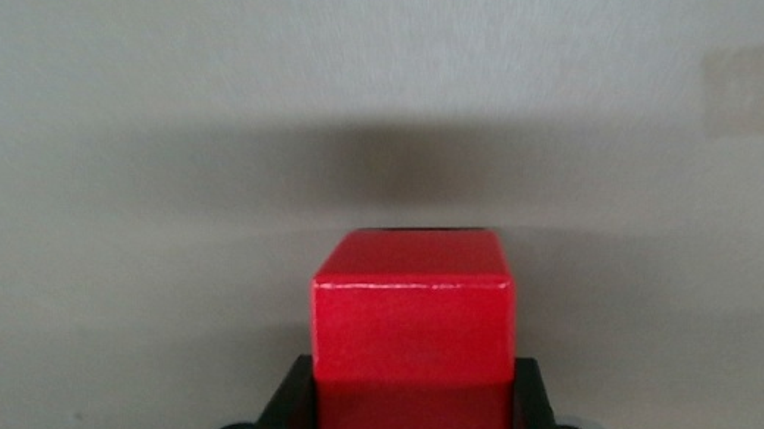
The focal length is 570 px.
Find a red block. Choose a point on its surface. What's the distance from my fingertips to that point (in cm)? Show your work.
Where the fingertips would meet: pixel (415, 387), depth ≈ 16.4 cm
Red block: pixel (412, 304), depth ≈ 13.7 cm
Forward = object depth - fingertip depth = 13.7 - 16.4 = -2.7 cm
Right of the fingertips ≈ 0.1 cm
Down from the fingertips ≈ -3.0 cm
Total distance = √(forward² + right² + down²) = √((-2.7)² + 0.1² + (-3.0)²) = 4.0 cm
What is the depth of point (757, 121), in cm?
18.6
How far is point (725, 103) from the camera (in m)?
0.185
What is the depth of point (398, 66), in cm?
18.0
